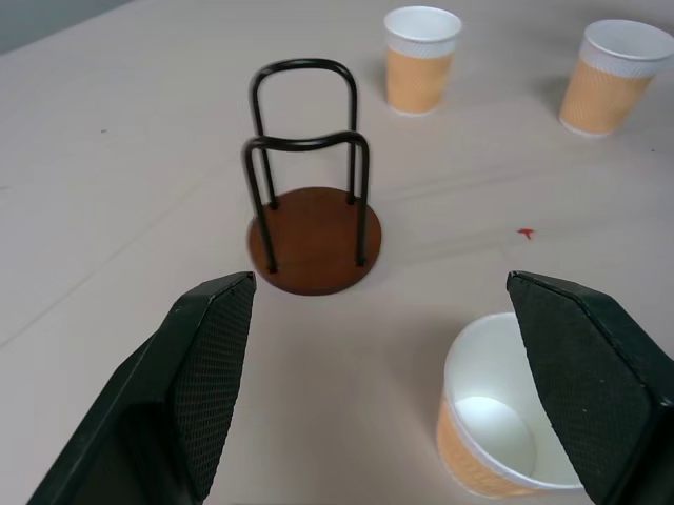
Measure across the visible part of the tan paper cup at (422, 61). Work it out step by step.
Physical size ≈ 6.1 cm
Edges: (388, 61), (451, 61)
Apparent size = 451 - 388 = 63 px
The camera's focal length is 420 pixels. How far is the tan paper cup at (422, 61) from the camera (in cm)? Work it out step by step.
Distance from the camera = focal length * physical size / apparent size = 420 * 6.1 / 63 = 40.7 cm
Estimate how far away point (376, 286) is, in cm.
30.8
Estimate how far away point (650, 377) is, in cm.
6.0
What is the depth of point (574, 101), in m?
0.39
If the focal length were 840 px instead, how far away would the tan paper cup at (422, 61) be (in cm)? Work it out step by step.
Distance from the camera = focal length * physical size / apparent size = 840 * 6.1 / 63 = 81.3 cm
